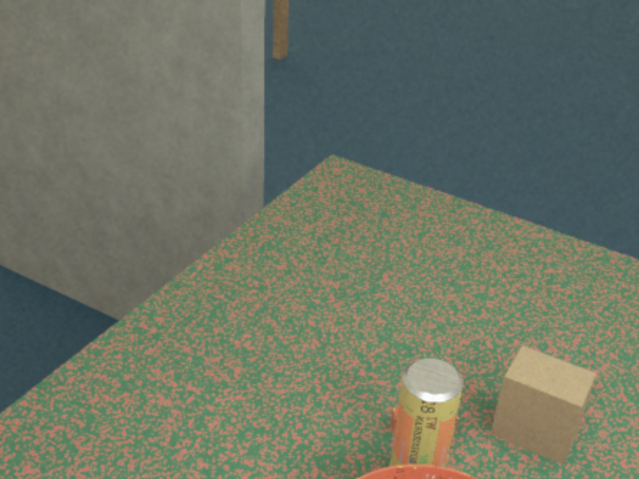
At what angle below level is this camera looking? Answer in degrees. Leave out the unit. 35
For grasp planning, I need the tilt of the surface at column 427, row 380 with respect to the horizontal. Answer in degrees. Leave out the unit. 0
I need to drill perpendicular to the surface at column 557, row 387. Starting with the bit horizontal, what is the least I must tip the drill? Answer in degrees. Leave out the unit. 89
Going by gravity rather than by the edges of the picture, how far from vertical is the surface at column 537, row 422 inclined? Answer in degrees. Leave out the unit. 0
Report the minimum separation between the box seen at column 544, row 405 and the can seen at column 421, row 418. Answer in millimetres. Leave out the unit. 72
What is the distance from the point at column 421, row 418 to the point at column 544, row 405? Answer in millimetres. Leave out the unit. 147
